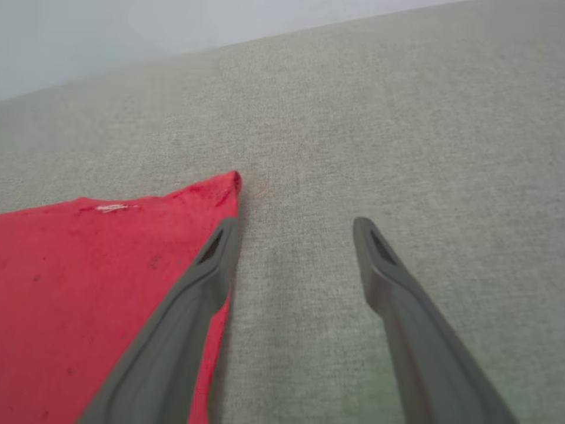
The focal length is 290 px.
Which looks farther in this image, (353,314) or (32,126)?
(32,126)

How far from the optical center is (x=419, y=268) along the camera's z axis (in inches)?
5.04

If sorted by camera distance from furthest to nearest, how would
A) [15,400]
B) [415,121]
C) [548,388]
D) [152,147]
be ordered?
1. [152,147]
2. [415,121]
3. [15,400]
4. [548,388]

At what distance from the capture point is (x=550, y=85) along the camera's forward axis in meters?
0.177

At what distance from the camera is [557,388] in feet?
0.317

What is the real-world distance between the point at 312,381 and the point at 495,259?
9.7 centimetres

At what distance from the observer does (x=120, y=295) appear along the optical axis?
14.7 centimetres

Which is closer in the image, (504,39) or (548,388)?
(548,388)

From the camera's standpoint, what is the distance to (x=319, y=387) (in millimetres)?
113

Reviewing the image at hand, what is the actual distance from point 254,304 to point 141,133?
176mm

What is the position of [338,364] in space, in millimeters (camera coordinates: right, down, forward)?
(23, 62, 115)

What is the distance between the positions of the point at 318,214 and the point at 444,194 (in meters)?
0.067

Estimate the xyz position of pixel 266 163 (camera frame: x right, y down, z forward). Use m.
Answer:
(-0.010, -0.031, 0.183)

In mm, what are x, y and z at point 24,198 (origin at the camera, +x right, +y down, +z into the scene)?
(-194, -10, 216)

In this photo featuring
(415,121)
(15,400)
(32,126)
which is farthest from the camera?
(32,126)

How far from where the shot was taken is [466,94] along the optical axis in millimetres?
186

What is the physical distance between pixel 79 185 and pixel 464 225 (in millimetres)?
249

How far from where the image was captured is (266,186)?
6.73 inches

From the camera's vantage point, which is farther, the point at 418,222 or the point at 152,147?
the point at 152,147

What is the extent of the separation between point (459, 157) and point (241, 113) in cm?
15.4

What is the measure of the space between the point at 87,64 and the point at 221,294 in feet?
1.982

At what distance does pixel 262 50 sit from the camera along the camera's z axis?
28.4 centimetres

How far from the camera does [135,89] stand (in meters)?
0.290
